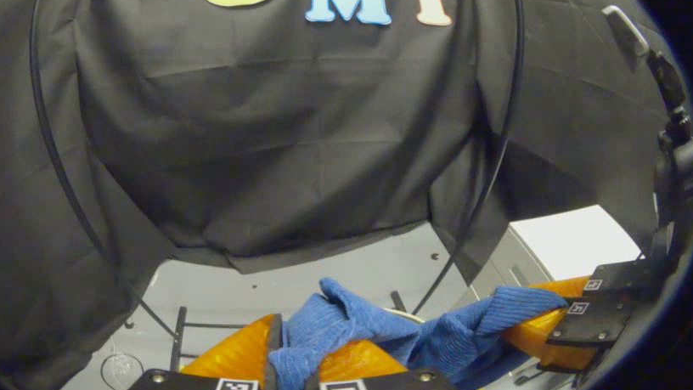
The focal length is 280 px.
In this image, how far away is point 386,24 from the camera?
795 mm

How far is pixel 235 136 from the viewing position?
2.719 feet

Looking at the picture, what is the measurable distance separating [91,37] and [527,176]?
1.90m

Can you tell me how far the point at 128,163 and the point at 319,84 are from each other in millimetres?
783

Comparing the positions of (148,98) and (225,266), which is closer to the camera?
(148,98)

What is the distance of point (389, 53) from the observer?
0.85m

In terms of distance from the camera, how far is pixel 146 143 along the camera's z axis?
0.73 metres

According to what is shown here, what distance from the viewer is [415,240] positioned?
1273 millimetres

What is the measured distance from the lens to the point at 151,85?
0.65 m

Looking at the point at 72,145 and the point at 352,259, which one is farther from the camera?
the point at 352,259

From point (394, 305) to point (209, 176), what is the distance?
0.89 meters

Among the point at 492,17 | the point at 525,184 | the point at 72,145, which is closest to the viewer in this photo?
the point at 72,145

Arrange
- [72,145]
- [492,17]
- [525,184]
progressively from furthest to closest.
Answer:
[525,184] > [492,17] > [72,145]

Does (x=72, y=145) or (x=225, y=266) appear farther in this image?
(x=225, y=266)

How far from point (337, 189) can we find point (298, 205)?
161mm

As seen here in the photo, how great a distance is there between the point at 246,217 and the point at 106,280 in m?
0.70

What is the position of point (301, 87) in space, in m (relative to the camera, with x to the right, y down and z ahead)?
(-0.141, -0.401, 0.823)

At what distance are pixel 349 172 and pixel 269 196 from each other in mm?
318

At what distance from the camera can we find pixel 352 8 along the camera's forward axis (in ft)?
2.42

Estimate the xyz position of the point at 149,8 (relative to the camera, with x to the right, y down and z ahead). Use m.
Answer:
(-0.627, -0.718, 0.513)

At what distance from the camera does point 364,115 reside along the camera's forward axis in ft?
3.10

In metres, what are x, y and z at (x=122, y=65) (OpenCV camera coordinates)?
(-0.732, -0.490, 0.575)

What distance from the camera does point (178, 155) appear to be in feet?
2.65
